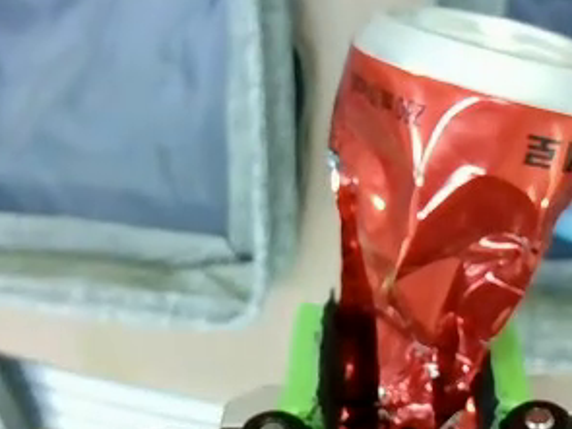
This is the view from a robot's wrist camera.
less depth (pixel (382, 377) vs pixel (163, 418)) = pixel (382, 377)
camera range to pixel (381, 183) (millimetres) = 113
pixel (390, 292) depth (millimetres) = 116
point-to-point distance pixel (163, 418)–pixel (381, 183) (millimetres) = 645
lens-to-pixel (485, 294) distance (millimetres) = 110
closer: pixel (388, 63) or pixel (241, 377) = pixel (388, 63)
